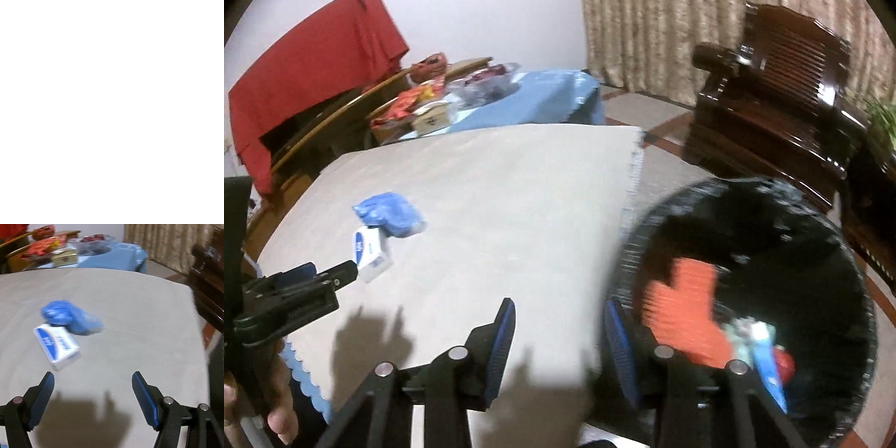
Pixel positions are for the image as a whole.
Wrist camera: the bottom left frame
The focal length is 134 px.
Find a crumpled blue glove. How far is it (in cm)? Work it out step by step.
Location: (70, 317)
Endpoints: (43, 306), (102, 330)
Size in the image = sqrt((102 - 43)**2 + (330 - 306)**2) = 64 px
Real size ~ 13.7 cm
Distance = focal length * real size / size in the image = 134 * 13.7 / 64 = 28.7 cm
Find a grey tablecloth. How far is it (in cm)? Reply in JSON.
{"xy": [5, 319], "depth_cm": 36.0}
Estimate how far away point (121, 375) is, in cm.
23.0
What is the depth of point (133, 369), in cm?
23.4
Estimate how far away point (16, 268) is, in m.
1.00
